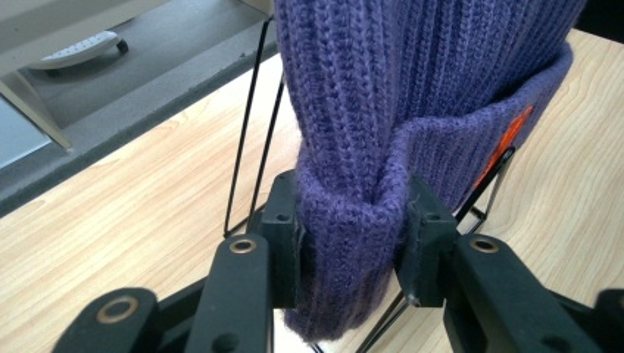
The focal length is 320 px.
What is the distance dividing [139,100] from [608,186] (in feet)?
4.961

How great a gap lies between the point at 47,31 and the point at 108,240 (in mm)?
1076

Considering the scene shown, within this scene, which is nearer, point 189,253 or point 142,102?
point 189,253

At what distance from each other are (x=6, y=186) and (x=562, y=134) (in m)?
1.554

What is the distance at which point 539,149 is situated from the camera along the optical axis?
33.9 cm

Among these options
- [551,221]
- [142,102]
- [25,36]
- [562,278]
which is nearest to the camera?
[562,278]

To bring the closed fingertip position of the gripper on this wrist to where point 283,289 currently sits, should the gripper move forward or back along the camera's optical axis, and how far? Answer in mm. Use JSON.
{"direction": "back", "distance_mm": 37}

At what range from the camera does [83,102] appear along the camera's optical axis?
1387 mm

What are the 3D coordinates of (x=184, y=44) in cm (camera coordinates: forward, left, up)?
(158.8, 63.8, 66.0)

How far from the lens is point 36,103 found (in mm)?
1232

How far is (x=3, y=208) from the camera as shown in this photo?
1.095 metres

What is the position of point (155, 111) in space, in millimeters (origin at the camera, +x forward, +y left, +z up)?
(1317, 651, 272)

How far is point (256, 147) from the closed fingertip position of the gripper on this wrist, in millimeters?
272

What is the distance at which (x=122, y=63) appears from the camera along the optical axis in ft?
5.023

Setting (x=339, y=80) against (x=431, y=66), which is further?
(x=431, y=66)

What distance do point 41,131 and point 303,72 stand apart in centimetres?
143.9

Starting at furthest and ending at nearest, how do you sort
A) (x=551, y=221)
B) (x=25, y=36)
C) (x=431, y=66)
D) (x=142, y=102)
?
(x=142, y=102) > (x=25, y=36) > (x=551, y=221) > (x=431, y=66)

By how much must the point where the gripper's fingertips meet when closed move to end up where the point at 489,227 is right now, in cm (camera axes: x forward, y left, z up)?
(17.8, -15.3, -3.9)

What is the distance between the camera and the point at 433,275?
7.2 centimetres

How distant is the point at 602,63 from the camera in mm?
411

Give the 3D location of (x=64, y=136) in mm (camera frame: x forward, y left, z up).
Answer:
(1240, 973, 160)

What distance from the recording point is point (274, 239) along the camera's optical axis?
7.4 cm

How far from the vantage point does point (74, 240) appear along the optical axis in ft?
1.043

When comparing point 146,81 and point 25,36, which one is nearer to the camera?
point 25,36

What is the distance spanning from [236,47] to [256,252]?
1643 millimetres

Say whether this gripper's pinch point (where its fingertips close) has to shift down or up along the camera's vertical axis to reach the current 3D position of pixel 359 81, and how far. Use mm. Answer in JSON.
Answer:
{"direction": "up", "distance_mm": 27}

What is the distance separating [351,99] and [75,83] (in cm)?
183.6
